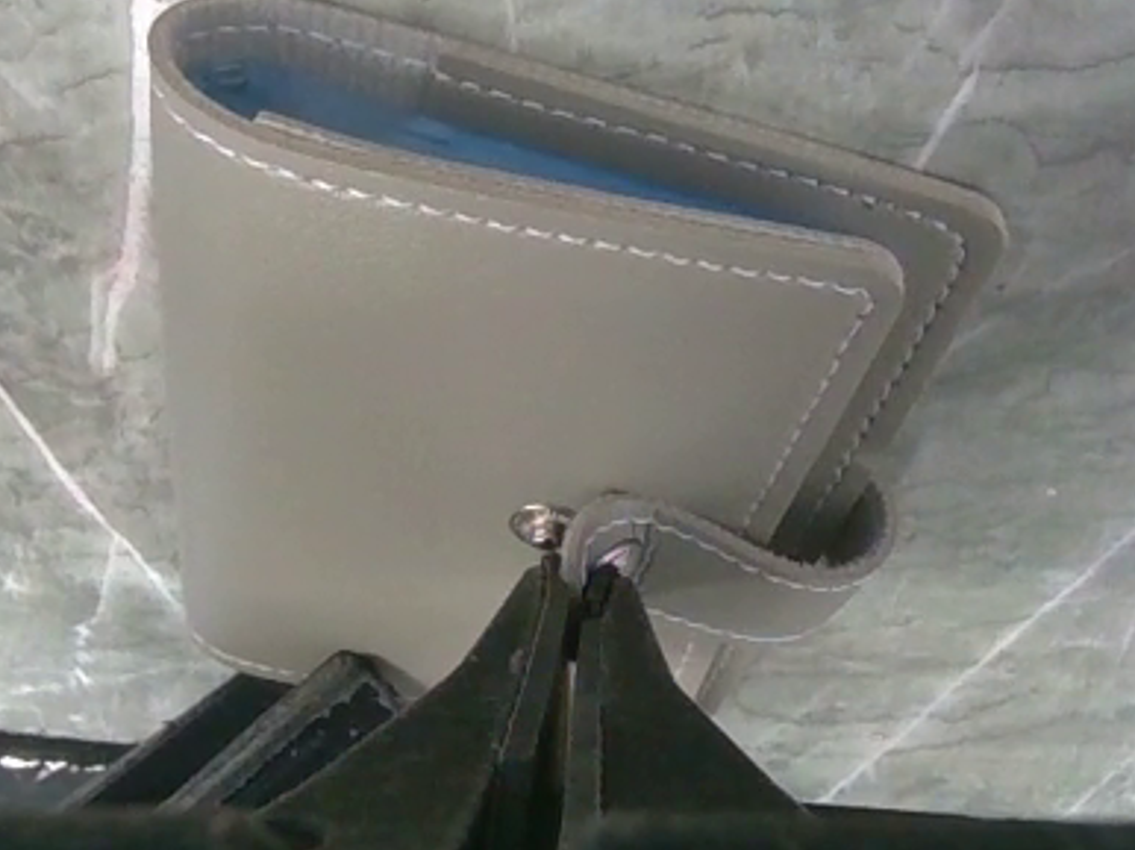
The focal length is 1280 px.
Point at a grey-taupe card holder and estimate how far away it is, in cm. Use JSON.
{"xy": [539, 289], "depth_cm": 12.2}
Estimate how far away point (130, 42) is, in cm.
12.4
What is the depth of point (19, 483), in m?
0.183
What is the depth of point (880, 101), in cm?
11.9
